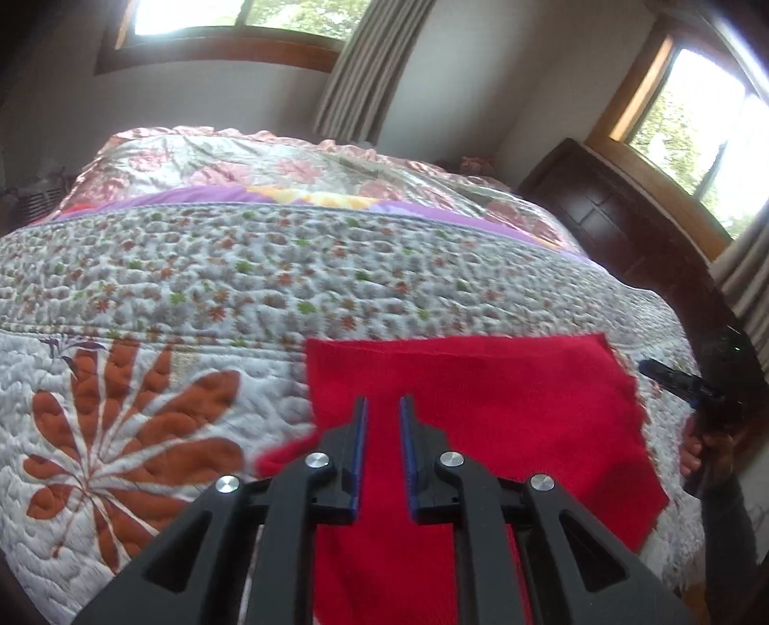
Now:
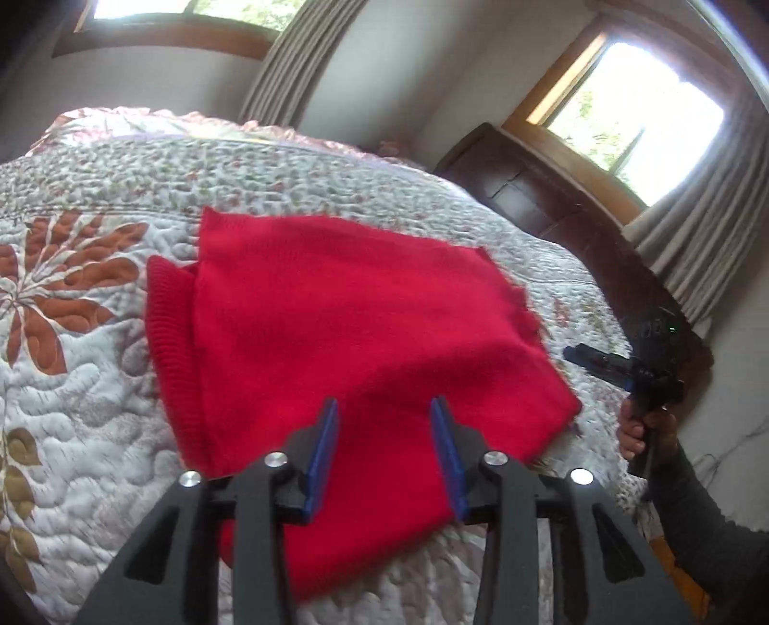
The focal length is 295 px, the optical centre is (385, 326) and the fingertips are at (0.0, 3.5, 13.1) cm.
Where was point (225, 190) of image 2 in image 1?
[333, 300]
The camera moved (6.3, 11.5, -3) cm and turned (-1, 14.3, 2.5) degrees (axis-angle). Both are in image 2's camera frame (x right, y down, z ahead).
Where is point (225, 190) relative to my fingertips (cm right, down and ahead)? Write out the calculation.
Same point in image 1: (333, 300)
Lens distortion: too large to triangulate
Estimated depth ≈ 23.6 cm
Right of the camera ≈ -15.8 cm
Down from the camera ≈ -13.5 cm
From the fingertips = (right, down, depth) - fingertips = (-15.8, -13.5, 23.6) - (0.0, 3.5, 13.1) = (-15.8, -17.0, 10.5) cm
Would the fingertips close on that exact spot? no
